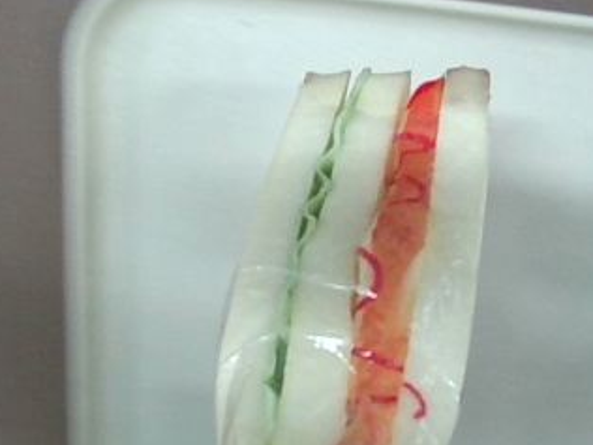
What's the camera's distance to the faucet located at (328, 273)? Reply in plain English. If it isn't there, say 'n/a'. n/a
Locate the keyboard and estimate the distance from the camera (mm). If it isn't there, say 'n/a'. n/a
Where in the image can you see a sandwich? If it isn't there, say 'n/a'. (361, 322)
